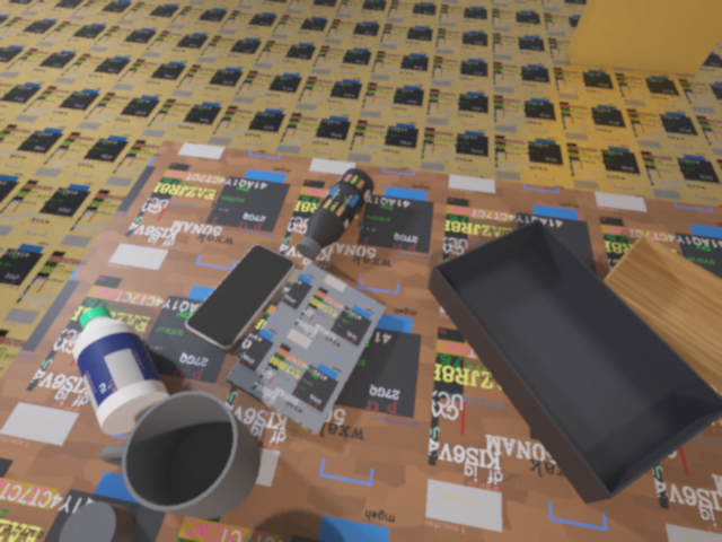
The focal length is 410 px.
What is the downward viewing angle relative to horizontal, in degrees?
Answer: 56°.
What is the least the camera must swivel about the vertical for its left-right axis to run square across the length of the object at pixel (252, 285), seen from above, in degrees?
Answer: 29°.
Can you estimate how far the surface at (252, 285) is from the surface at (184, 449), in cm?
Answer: 19.9 centimeters.
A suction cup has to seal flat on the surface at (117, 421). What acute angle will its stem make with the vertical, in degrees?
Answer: 90°.
